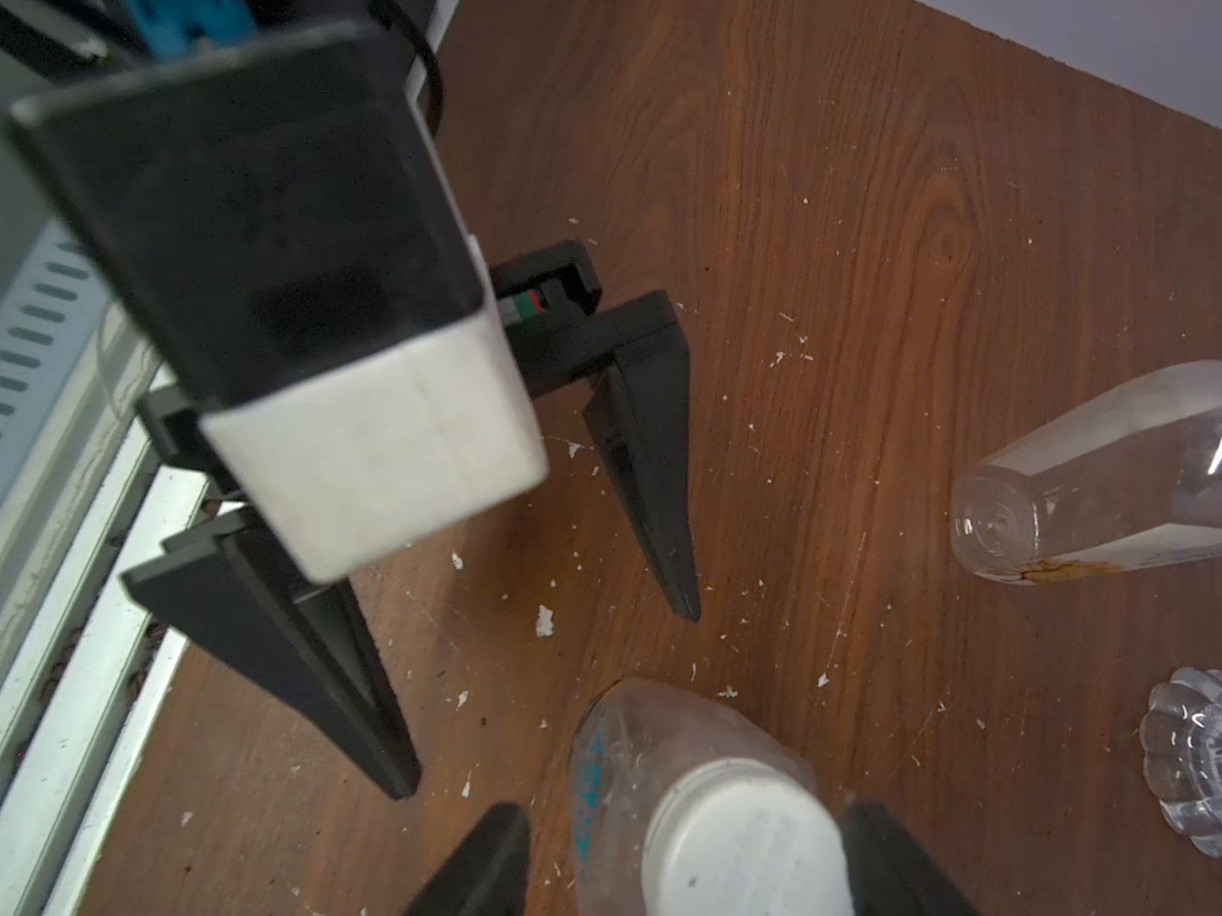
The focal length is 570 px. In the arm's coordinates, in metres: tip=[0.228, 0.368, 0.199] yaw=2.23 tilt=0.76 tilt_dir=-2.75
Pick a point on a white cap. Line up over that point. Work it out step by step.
White cap: at (747, 893)
Going straight down, the gripper lands at: (572, 734)
Gap right in the image ≈ 0.020 m
Gap up in the image ≈ -0.014 m
Image right, in the arm's axes = (cos(yaw), sin(yaw)) = (cos(2.23), sin(2.23)) = (-0.612, 0.790)
Image up, in the arm's axes = (-sin(yaw), cos(yaw)) = (-0.790, -0.612)
Move = gap right × image right + gap up × image up = 0.020 × (-0.612, 0.790) + (-0.014) × (-0.790, -0.612) = (-0.001, 0.024) m
New position = tip + move = (0.228, 0.368) + (-0.001, 0.024) = (0.227, 0.392) m
Distance to move = √((-0.001)² + 0.024²) = 0.024 m
Lined up before moving (within 0.02 m)? 0.024 ≥ 0.02, so no
